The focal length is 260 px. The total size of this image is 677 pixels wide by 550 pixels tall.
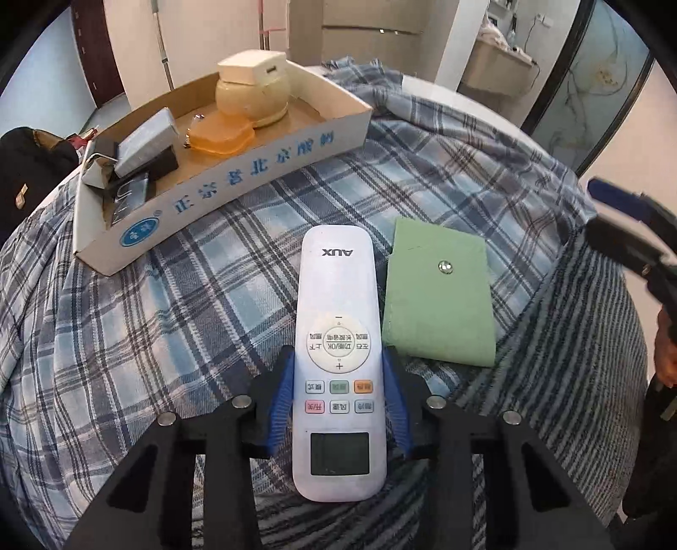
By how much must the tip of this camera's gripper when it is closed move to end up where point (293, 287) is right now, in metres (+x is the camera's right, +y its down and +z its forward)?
(-0.026, -0.034, 0.017)

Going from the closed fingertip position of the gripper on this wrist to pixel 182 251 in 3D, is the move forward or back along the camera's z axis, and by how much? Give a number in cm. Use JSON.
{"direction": "forward", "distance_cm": 1.9}

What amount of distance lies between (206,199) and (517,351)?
0.213m

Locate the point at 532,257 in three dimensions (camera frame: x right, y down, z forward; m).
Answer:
(0.169, -0.025, 0.179)

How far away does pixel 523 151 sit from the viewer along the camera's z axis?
8.92 inches

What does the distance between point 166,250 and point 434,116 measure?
279 millimetres

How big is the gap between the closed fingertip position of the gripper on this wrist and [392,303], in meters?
0.039

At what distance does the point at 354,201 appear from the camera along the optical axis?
181 mm

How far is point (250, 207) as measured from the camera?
16.9 centimetres

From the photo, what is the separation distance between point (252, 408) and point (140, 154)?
0.218 meters

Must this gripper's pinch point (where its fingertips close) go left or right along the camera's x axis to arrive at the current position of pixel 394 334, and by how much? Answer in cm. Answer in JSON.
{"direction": "right", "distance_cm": 2.9}

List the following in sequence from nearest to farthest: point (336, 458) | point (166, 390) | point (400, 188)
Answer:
point (336, 458), point (166, 390), point (400, 188)

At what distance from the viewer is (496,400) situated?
0.336 ft

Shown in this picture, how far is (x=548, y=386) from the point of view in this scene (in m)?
0.104

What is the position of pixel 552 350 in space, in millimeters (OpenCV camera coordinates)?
(132, 40, 116)

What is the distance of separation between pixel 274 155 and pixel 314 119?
10.3 cm

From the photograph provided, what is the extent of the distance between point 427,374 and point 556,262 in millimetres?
153

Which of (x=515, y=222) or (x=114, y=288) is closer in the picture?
(x=114, y=288)

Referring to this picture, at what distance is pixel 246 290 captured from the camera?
144 mm

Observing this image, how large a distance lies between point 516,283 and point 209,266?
216mm

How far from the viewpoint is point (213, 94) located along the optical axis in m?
0.218

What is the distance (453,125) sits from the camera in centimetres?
21.9

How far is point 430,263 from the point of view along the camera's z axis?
156mm

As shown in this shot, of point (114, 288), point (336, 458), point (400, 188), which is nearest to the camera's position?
point (336, 458)

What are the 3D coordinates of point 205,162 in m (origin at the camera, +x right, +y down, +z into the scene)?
(-0.116, -0.107, 0.186)

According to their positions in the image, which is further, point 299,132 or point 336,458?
point 299,132

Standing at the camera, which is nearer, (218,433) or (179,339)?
(218,433)
